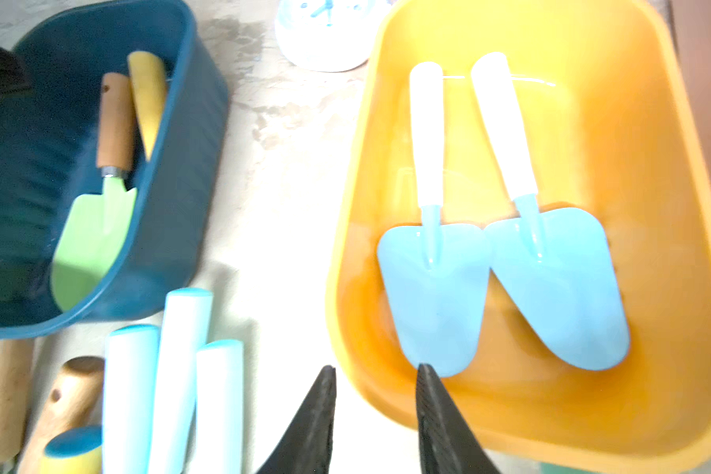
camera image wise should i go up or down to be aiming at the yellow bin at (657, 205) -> up
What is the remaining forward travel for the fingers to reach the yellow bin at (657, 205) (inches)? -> 2.6 in
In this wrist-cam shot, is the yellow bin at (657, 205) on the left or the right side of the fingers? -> right
